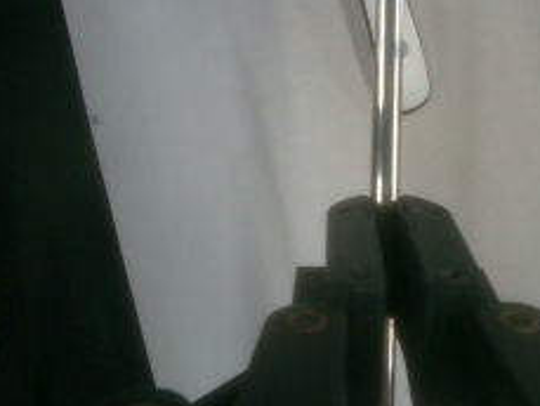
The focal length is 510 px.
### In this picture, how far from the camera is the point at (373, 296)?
I'd say 0.068 meters.

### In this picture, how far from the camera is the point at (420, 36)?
I'd say 0.170 meters.

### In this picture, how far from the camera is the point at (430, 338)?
I'd say 0.067 meters.

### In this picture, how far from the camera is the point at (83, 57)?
I'd say 0.171 meters.

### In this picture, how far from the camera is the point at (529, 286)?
I'd say 0.173 meters.

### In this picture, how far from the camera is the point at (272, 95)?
I'd say 0.171 meters.

